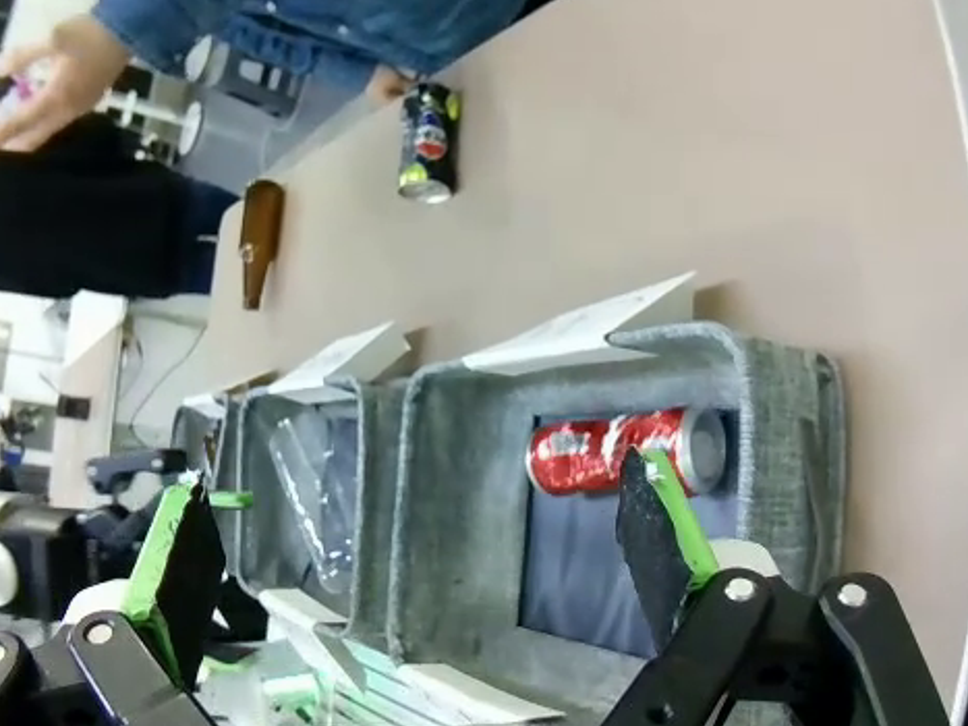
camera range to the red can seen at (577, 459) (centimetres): 46
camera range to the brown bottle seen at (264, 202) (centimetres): 109
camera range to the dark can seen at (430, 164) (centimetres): 70
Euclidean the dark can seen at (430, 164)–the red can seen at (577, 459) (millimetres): 343
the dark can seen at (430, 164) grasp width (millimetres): 52
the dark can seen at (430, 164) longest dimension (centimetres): 12
